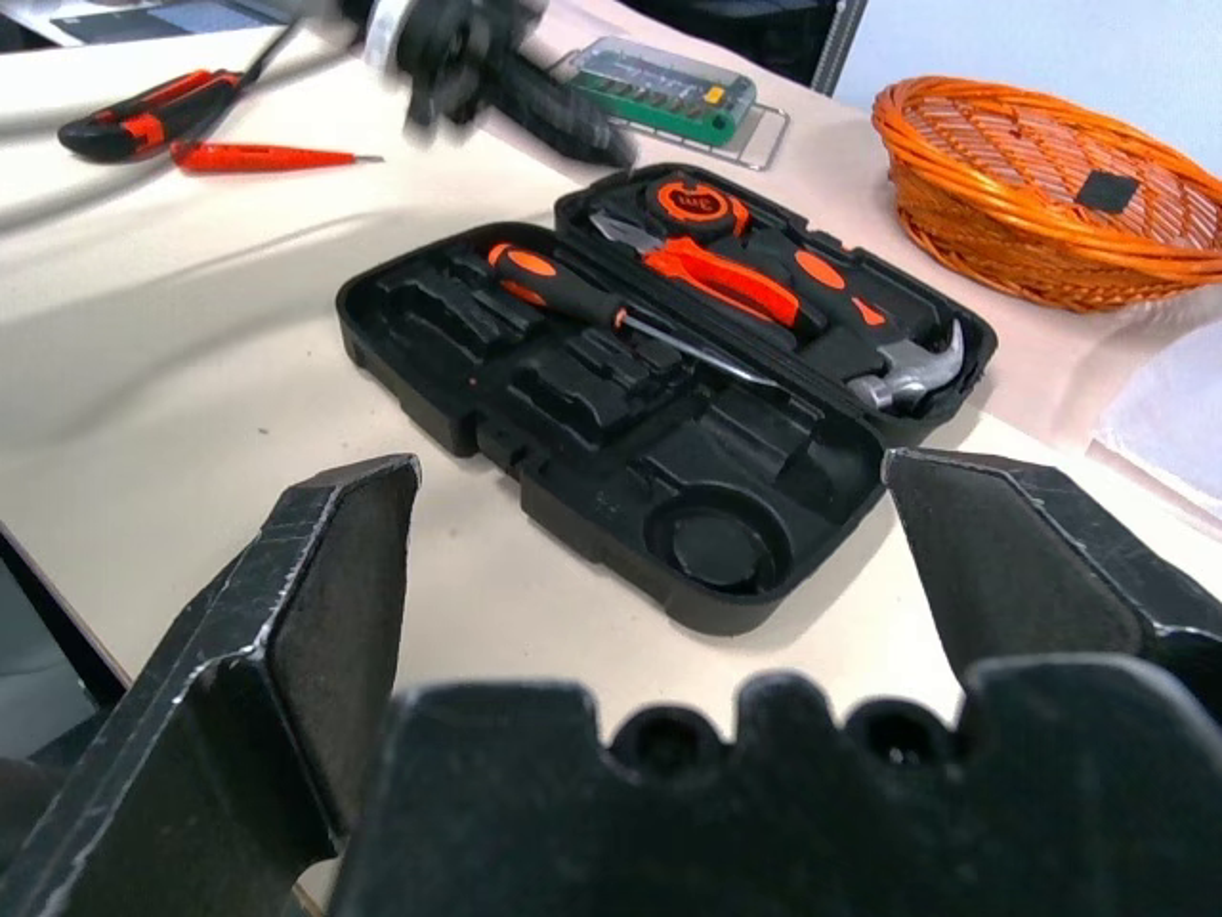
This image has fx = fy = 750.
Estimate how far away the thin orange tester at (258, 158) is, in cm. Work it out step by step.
Physical size ~ 12.3 cm
Endpoints: (172, 158), (380, 158)
Apparent size = 380 - 172 = 208 px
Distance = focal length * physical size / apparent size = 750 * 12.3 / 208 = 44.4 cm
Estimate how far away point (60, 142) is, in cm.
43.8
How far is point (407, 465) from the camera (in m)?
0.100
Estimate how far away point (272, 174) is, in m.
0.457
